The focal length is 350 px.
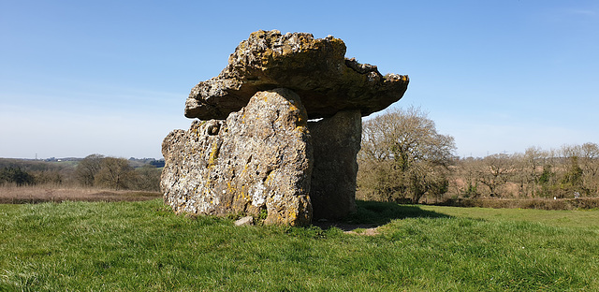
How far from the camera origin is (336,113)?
12.5 m

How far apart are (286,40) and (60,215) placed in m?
7.80

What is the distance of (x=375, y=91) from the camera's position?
1126cm

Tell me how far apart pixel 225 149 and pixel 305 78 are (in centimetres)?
310

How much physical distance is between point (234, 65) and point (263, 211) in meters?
4.07

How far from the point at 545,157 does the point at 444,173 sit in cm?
2238

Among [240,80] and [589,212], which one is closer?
[240,80]

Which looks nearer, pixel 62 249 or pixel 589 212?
pixel 62 249

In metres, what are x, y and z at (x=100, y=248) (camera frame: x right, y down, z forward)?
(-3.60, 1.85, 6.36)

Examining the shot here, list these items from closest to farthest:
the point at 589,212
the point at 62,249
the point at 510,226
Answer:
the point at 62,249 → the point at 510,226 → the point at 589,212

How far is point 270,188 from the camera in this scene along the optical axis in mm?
8859

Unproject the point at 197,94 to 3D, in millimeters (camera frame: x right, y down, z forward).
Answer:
(-3509, -1763, 12164)

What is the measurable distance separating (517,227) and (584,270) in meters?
3.73

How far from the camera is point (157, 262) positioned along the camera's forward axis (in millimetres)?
5684

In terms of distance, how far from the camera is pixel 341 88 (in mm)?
10867

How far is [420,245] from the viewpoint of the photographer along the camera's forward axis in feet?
23.6

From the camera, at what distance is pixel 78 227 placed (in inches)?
317

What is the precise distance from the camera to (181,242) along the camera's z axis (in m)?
6.89

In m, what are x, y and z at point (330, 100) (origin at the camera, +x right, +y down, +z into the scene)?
(1.04, -1.51, 11.73)

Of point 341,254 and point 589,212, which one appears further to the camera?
point 589,212

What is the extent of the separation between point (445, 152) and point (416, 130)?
10.8ft

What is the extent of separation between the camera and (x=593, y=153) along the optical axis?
136ft

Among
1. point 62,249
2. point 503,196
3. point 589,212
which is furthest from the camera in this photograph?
point 503,196
